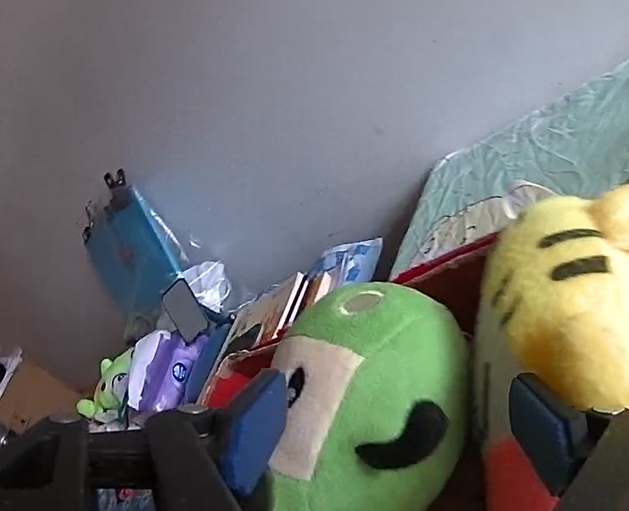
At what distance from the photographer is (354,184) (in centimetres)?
77.2

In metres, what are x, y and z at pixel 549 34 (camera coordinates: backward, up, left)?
(-0.532, 0.228, -0.235)

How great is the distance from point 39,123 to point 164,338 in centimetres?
43.4

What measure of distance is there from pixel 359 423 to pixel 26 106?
3.118 feet

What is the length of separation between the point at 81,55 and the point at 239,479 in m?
0.832

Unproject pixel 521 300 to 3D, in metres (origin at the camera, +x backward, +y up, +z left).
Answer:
(-0.158, -0.013, -0.058)

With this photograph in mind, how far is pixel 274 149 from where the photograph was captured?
0.779 m

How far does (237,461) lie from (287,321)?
0.577 meters

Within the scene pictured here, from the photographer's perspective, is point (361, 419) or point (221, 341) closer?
point (361, 419)

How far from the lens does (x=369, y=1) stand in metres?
0.584

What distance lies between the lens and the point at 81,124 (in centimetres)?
88.6

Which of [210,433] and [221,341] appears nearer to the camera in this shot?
[210,433]

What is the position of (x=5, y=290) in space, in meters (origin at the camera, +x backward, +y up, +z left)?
(-1.465, -0.102, 0.865)

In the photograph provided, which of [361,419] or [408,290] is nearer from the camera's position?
[361,419]

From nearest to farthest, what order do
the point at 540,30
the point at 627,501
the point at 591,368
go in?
the point at 627,501 → the point at 591,368 → the point at 540,30

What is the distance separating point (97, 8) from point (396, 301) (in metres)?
0.710

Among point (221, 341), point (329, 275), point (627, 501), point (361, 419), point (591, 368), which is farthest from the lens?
point (221, 341)

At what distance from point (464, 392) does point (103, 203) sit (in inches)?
36.61

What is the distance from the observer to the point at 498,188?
1.771 feet

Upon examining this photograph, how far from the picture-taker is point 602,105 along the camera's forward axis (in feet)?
1.622

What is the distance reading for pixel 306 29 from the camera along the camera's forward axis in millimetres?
635

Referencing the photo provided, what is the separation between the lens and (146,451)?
88 millimetres

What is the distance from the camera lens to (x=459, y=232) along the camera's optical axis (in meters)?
0.541
